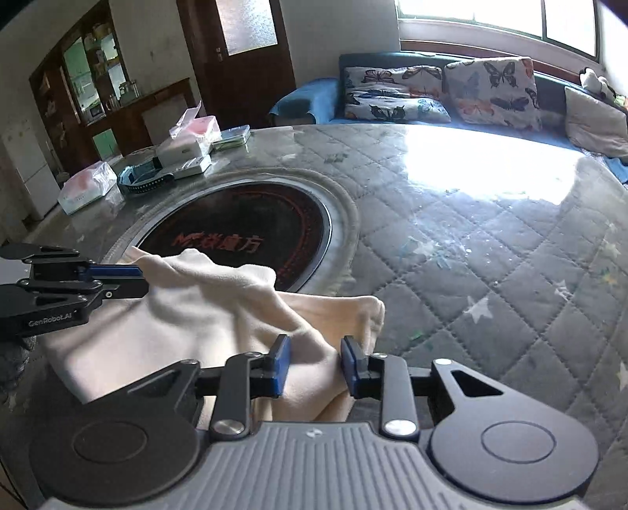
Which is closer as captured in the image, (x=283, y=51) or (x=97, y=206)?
(x=97, y=206)

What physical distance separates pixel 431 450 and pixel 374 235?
22.2 cm

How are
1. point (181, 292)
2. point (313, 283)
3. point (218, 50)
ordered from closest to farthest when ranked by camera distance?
point (181, 292) → point (313, 283) → point (218, 50)

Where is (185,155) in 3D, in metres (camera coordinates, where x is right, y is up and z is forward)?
(-0.225, 0.202, 0.445)

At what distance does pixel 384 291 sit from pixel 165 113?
2.753 metres

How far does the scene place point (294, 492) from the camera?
3.8 cm

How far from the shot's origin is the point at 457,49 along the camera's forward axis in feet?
4.944

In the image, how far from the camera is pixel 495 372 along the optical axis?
0.485 ft

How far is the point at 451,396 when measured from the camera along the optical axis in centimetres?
6.3

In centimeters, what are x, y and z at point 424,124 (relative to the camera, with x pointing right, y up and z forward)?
(59.1, 79.0, 134.1)

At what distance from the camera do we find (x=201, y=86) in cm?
205.9

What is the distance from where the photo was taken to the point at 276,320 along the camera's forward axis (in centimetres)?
16.5

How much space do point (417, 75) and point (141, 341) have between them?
191.0cm

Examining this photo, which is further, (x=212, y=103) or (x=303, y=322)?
(x=212, y=103)

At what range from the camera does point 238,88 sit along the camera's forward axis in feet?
7.032

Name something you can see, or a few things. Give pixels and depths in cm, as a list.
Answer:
- table (490,255): 21.6 cm

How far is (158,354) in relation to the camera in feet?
0.529

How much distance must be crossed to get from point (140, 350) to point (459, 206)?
12.15 inches
